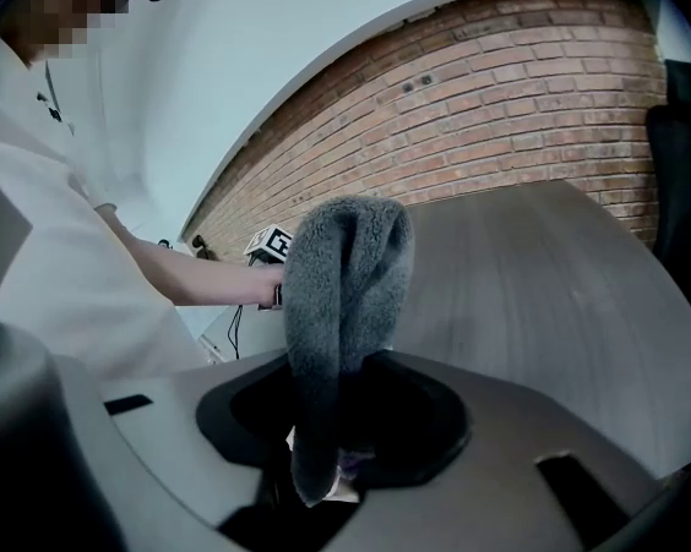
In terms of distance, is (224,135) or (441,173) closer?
(441,173)

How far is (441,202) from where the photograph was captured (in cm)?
65.6

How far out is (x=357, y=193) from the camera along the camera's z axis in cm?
85.5

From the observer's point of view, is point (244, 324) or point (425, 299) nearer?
point (425, 299)

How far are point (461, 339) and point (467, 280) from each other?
128 millimetres

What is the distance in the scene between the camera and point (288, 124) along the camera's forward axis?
0.75 meters

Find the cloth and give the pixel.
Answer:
(342,306)

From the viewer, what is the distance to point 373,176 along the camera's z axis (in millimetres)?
761

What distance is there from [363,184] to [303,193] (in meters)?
0.39

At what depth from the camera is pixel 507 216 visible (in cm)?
40.1

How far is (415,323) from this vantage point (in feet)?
0.99

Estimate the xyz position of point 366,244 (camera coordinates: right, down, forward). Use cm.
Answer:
(0.8, -1.2, 7.1)

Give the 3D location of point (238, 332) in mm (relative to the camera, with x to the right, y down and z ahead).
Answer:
(-336, 182, 527)

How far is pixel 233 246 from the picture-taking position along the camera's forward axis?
1.97 m

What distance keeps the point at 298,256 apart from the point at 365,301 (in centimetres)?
3.4

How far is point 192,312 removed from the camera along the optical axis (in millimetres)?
1227

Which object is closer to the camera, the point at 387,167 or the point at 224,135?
the point at 387,167
